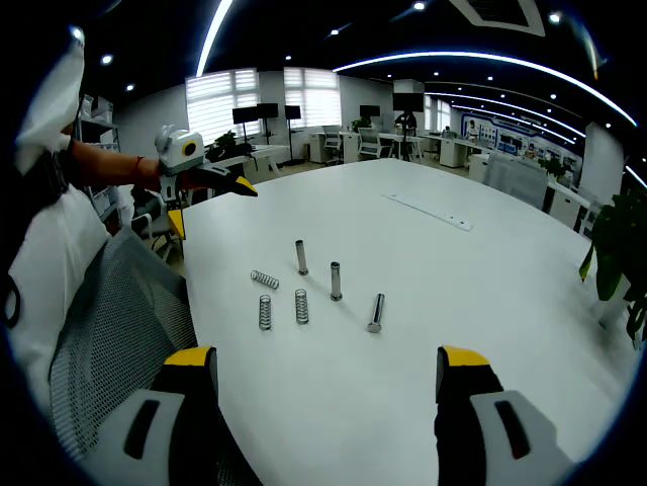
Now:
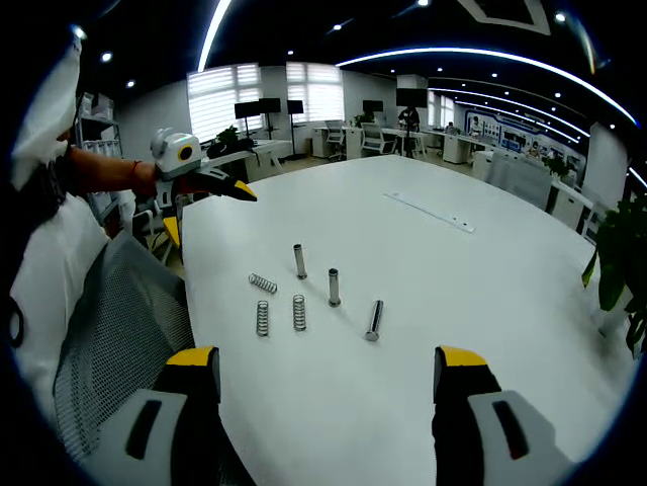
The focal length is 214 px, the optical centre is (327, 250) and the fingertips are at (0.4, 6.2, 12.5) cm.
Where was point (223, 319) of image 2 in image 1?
[225, 314]
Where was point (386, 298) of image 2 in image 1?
[386, 292]
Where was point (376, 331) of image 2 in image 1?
[378, 322]
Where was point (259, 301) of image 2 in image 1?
[261, 295]
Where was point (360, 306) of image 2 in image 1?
[361, 300]
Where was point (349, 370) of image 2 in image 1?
[352, 362]
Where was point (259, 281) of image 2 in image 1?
[261, 277]
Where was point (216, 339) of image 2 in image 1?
[217, 335]
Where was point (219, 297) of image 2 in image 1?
[221, 293]
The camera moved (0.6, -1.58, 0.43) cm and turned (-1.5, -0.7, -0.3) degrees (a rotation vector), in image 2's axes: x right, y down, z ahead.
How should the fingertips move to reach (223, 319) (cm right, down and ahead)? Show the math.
Same point in image 1: (225, 314)
Lens distortion: too large to triangulate
Estimated depth ≈ 27.6 cm
Right of the camera ≈ -15.1 cm
Down from the camera ≈ 10.0 cm
From the fingertips = (right, down, depth) − fingertips = (-15.1, 10.0, 27.6) − (0.4, 6.2, 12.5) = (-15.5, 3.8, 15.1) cm
Between the fingers? no
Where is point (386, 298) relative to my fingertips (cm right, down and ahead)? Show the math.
Same point in image 1: (386, 292)
Lens distortion: too large to triangulate
Estimated depth ≈ 29.8 cm
Right of the camera ≈ 8.6 cm
Down from the camera ≈ 7.0 cm
From the fingertips = (right, down, depth) − fingertips = (8.6, 7.0, 29.8) − (0.4, 6.2, 12.5) = (8.2, 0.8, 17.3) cm
Between the fingers? no
